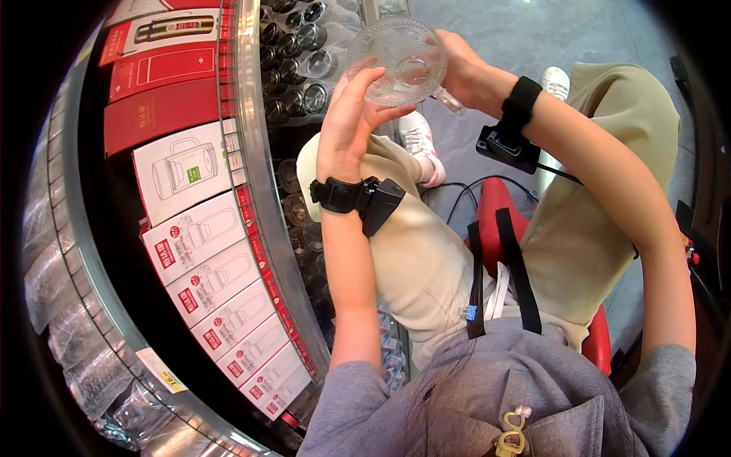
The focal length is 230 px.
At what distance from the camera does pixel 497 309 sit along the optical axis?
13.19 inches

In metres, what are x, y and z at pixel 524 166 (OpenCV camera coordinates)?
(0.150, -0.083, 0.202)

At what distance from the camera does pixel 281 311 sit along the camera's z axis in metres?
0.443

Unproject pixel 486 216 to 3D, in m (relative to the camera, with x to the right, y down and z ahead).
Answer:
(0.243, -0.067, 0.504)

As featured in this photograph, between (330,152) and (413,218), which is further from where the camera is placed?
(413,218)

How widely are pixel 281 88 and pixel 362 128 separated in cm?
43.3

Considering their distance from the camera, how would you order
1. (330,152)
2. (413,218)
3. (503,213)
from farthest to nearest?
(503,213), (413,218), (330,152)

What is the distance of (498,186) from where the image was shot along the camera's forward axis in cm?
62.9

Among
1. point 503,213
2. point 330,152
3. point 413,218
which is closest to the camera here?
point 330,152

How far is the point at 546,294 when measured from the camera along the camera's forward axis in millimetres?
292

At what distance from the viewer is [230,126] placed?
278 mm

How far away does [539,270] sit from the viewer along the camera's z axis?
1.000 ft

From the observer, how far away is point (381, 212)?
26.7cm

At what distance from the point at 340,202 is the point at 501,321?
0.985ft

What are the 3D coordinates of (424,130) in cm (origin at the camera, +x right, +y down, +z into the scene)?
(13.4, -35.4, 65.2)

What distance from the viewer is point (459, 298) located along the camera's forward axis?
15.14 inches

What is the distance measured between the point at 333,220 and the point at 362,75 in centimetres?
15.8

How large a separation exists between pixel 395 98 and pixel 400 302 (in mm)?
302

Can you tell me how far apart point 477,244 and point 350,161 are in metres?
0.331

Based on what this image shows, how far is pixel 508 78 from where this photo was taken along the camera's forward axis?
5.72 inches

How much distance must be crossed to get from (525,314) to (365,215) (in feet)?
0.947
